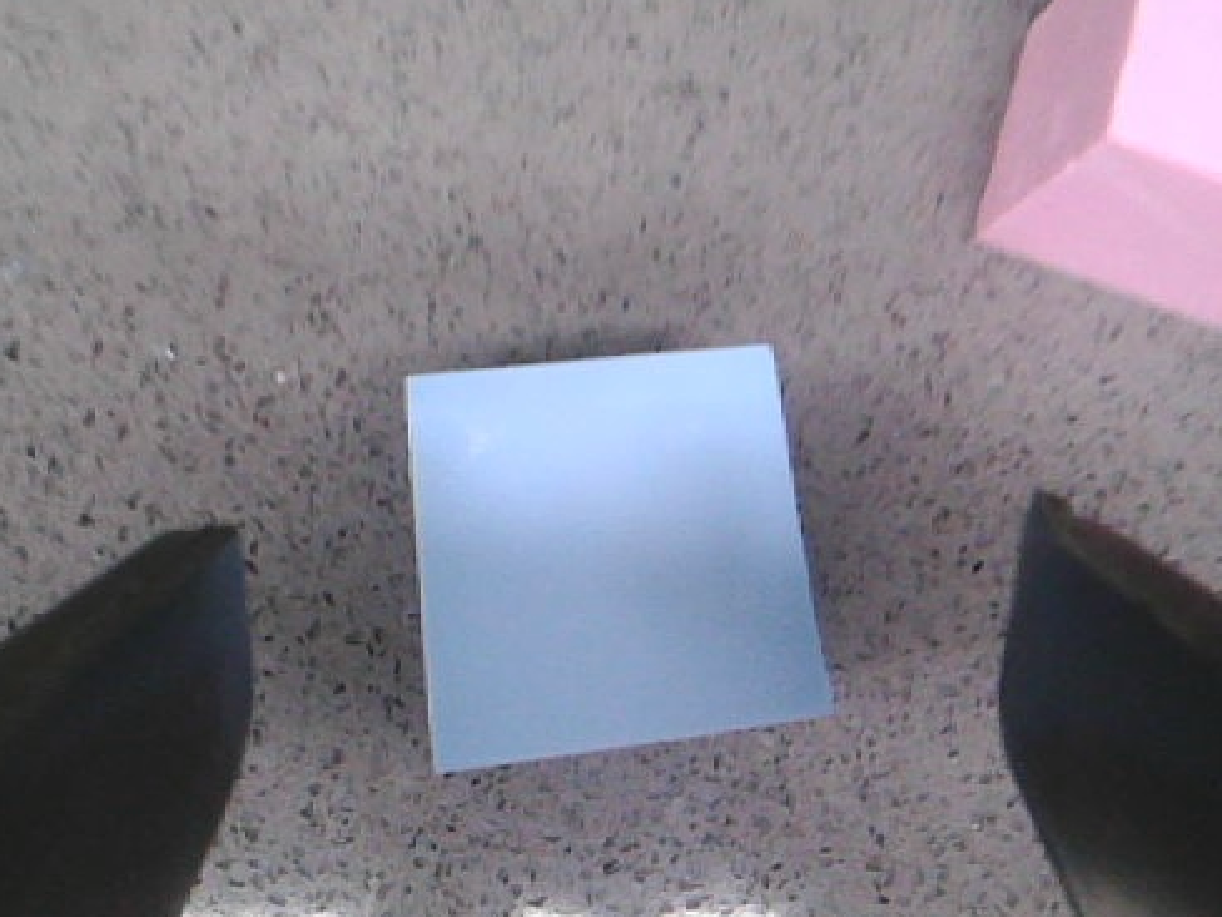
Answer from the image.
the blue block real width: 60 mm.
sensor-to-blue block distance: 192 mm.
